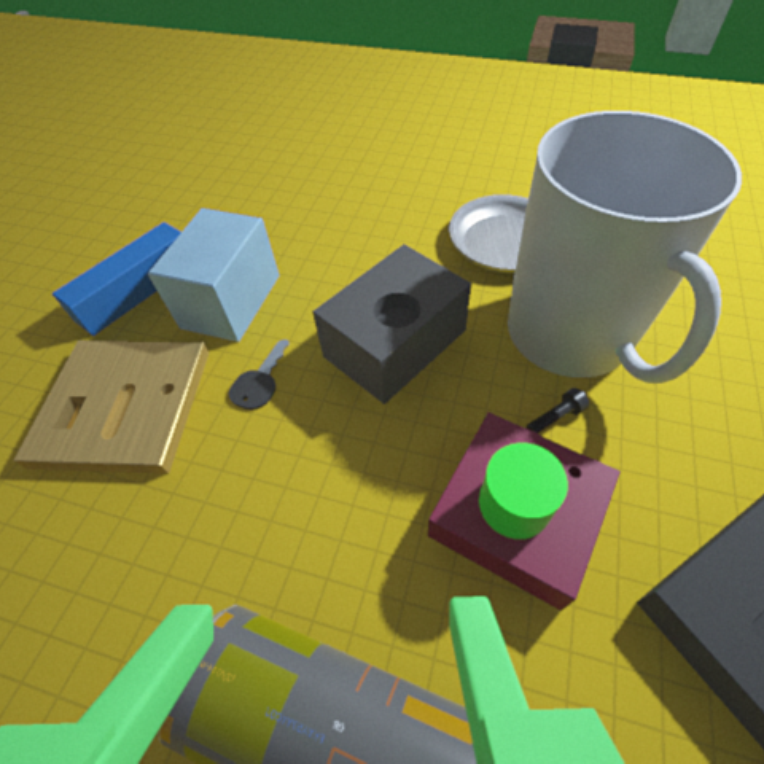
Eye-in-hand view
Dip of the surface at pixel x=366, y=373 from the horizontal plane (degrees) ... 90
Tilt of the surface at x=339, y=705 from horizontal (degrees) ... 22
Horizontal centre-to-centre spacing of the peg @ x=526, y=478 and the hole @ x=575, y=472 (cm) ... 4
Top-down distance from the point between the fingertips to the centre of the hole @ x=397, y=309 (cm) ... 18
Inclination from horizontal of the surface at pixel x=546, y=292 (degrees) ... 88
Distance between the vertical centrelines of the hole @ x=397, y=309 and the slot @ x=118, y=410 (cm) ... 17
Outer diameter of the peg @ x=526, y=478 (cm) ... 4
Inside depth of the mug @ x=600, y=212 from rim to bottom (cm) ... 12
